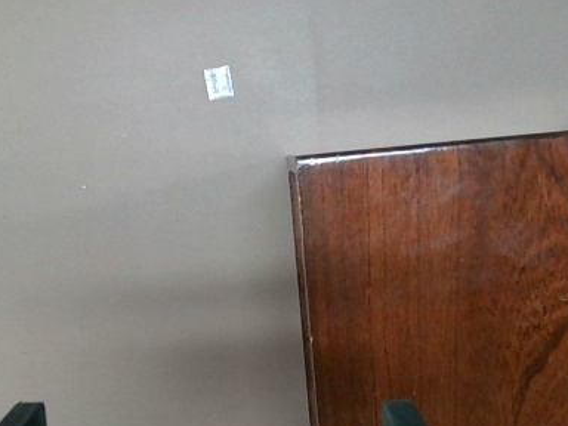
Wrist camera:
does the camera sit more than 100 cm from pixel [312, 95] nope
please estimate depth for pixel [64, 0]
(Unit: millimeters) Around 529 mm.
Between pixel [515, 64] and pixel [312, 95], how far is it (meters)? Roughly 0.189 m in a straight line.
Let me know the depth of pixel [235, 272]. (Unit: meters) The camera is 0.559 m from pixel [235, 272].
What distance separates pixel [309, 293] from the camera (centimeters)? Close to 35.1 cm.
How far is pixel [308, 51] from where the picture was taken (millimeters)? 543 mm, roughly.
